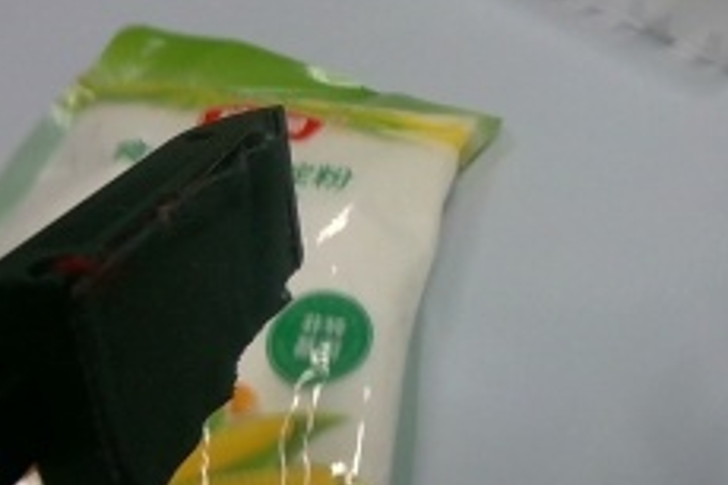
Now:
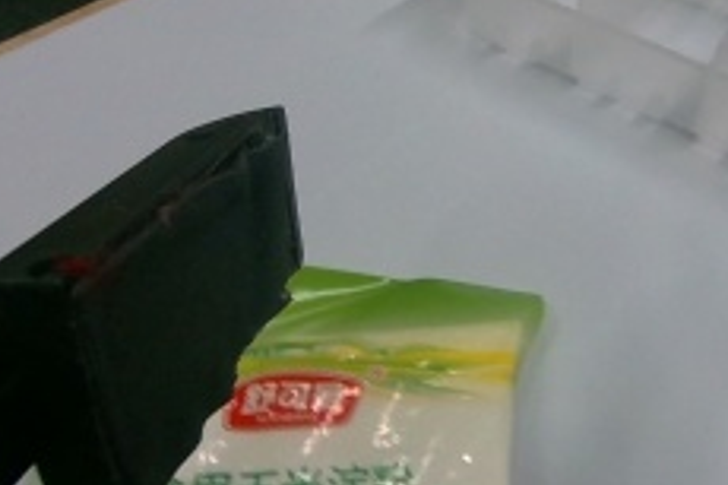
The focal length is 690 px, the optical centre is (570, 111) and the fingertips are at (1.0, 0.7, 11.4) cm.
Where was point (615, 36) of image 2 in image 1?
out of view
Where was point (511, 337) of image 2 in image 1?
[463, 125]
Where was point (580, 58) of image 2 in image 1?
out of view
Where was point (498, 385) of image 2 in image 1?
[442, 146]
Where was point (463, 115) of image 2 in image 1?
[460, 7]
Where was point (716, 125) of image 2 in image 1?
[690, 25]
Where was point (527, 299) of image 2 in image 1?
[486, 116]
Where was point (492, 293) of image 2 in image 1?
[455, 107]
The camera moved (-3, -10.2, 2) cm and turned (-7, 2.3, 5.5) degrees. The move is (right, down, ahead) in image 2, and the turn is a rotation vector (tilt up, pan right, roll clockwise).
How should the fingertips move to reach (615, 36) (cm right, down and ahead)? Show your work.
Match in image 1: out of view, so can't triangulate
Depth by eye ≈ 33.7 cm
Right of the camera = (x − centre x) × depth ÷ focal length = (615 − 570) × 33.7 ÷ 690 = 2.2 cm
Down from the camera = (y − centre y) × depth ÷ focal length = (36 − 111) × 33.7 ÷ 690 = -3.7 cm
Offset = (right, down, depth) − fingertips = (2.2, -3.7, 33.7) − (1.0, 0.7, 11.4) = (1.2, -4.4, 22.3) cm
Between the fingers? no
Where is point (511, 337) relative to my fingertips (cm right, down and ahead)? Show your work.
Match in image 1: (463, 125)
Lens distortion: small
With the camera's turn undone = (463, 125) rotated by (7, -2.3, -5.5) degrees = (432, 52)
Shift in y = 52 − 337 = -285 px
Pixels from centre = 52 − 111 = -59 px
Depth = (focal length × move down − pixels from centre × move ahead) ÷ shift = (690 × (-10.2) − (-59) × 2) ÷ (-285) = (-7038 − (-118)) ÷ (-285) = -6920 ÷ (-285) = 24.3 cm
Right of the camera = (x − centre x) × depth ÷ focal length = (511 − 570) × 24.3 ÷ 690 = -2.1 cm
Down from the camera = (y − centre y) × depth ÷ focal length = (337 − 111) × 24.3 ÷ 690 = 8.0 cm
Offset = (right, down, depth) − fingertips = (-2.1, 8.0, 24.3) − (1.0, 0.7, 11.4) = (-3.1, 7.3, 12.9) cm
Between the fingers? no
